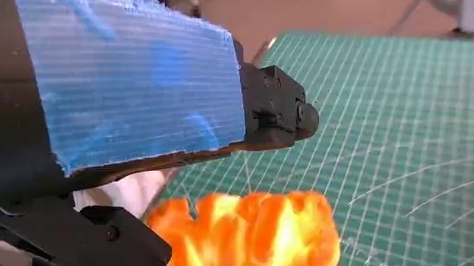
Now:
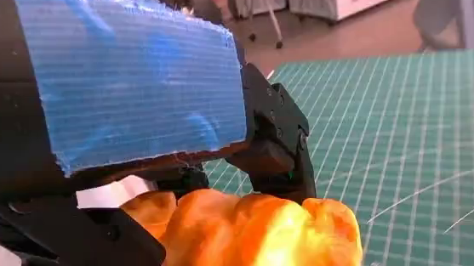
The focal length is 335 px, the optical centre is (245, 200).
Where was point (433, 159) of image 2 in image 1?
[405, 152]
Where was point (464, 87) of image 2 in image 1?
[442, 83]
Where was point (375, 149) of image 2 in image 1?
[361, 137]
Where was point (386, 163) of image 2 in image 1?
[368, 152]
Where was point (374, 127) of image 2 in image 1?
[362, 116]
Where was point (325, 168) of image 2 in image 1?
[317, 152]
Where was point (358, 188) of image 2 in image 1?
[344, 173]
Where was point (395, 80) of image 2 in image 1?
[385, 67]
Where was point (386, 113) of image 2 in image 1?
[374, 102]
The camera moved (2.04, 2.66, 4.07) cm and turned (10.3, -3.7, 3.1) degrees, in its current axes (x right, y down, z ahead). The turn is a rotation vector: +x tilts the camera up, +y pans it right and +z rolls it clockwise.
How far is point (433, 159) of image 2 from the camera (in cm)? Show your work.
In image 1: (405, 152)
Lens distortion: small
Corrected for the turn = (405, 152) rotated by (-10.3, 3.7, -3.1) degrees = (429, 203)
Shift in y = 203 - 159 = 44 px
Pixels from centre = 203 - 200 = 3 px
Depth = (focal length · move down - pixels from centre · move ahead) / shift = (335 · 2.66 - 3 · 4.07) / 44 = (891.1 - 12.21) / 44 = 878.89 / 44 = 20.0 cm
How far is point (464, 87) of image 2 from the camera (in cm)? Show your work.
In image 1: (442, 83)
Lens distortion: small
Corrected for the turn = (442, 83) rotated by (-10.3, 3.7, -3.1) degrees = (457, 133)
Shift in y = 133 - 87 = 46 px
Pixels from centre = 133 - 200 = -67 px
Depth = (focal length · move down - pixels from centre · move ahead) / shift = (335 · 2.66 - (-67) · 4.07) / 46 = (891.1 - (-272.69)) / 46 = 1163.79 / 46 = 25.3 cm
